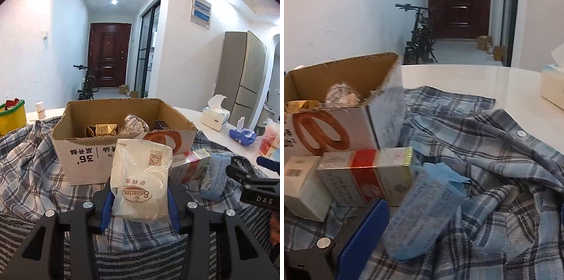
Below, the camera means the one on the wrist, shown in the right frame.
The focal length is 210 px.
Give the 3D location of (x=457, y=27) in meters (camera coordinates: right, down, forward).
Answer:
(0.549, -2.208, 3.617)

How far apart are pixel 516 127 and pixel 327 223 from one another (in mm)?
257

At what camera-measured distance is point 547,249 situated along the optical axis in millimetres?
116

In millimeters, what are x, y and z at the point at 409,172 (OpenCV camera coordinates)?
(-12, 25, 164)

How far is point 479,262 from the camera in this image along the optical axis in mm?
131

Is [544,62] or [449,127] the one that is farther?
[544,62]

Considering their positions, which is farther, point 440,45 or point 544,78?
point 440,45

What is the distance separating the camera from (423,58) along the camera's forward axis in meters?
2.384

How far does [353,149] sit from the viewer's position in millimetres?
188

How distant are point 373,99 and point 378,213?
0.095 metres

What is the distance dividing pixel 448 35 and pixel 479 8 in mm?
845

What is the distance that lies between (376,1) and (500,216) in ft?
6.660

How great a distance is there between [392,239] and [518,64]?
160.2 cm

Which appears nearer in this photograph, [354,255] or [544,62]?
[354,255]

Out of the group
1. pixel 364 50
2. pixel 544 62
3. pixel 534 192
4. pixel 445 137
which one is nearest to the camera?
pixel 534 192

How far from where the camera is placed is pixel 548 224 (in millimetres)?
127

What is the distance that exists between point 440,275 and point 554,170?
143 millimetres

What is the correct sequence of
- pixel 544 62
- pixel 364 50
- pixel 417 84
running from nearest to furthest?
pixel 417 84 < pixel 544 62 < pixel 364 50

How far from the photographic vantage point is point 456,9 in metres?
3.391

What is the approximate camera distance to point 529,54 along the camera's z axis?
4.293 feet

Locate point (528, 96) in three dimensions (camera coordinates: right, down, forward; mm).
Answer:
(193, -83, 346)

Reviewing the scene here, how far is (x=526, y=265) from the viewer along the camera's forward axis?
0.115m

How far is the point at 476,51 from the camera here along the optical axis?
3091 mm
